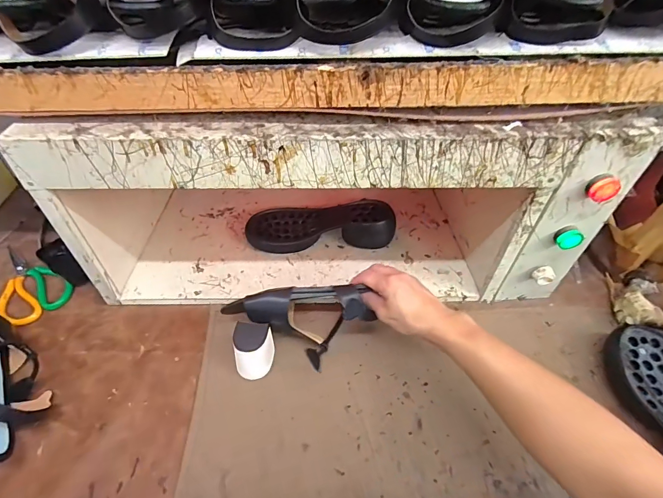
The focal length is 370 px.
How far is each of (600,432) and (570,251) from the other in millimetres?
250

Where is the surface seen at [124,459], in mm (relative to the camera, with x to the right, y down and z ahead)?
(-238, 241, 404)

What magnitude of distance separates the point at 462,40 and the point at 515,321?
386 mm

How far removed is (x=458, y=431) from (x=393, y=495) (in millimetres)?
108

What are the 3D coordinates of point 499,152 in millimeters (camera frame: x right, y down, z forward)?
(172, -99, 392)

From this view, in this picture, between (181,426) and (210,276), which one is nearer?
(181,426)

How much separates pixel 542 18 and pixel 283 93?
295 mm

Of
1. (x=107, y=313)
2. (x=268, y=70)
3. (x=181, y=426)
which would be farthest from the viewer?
(x=107, y=313)

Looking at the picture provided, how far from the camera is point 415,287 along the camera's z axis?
45.4 cm

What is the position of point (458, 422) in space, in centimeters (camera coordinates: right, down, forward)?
(15.1, 20.8, 45.2)

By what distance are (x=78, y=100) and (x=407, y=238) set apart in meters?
0.508

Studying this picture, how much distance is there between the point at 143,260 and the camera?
597 millimetres

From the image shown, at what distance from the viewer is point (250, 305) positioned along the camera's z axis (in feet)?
1.510

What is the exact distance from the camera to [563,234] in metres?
0.479

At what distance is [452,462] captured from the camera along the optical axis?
1.380 feet

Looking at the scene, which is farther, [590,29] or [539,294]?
[539,294]

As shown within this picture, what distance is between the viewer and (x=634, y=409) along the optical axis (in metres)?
0.451

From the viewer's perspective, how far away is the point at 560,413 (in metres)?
0.348

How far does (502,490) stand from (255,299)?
1.133ft

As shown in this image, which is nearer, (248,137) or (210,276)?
(248,137)

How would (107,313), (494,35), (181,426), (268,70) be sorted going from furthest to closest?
(107,313), (181,426), (494,35), (268,70)

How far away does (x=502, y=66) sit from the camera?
0.357 meters

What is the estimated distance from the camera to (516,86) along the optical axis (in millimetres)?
370
